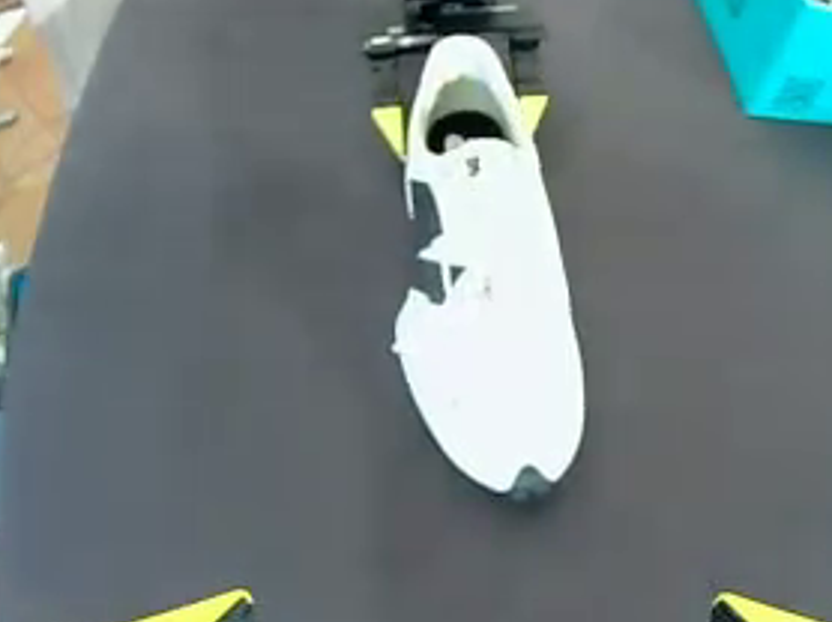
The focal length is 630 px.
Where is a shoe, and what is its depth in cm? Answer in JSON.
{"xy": [486, 327], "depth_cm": 35.2}
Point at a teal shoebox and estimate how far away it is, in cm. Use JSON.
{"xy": [818, 61], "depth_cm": 42.2}
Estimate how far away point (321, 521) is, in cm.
38.4
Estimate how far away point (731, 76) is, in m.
0.511
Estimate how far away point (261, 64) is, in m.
0.511
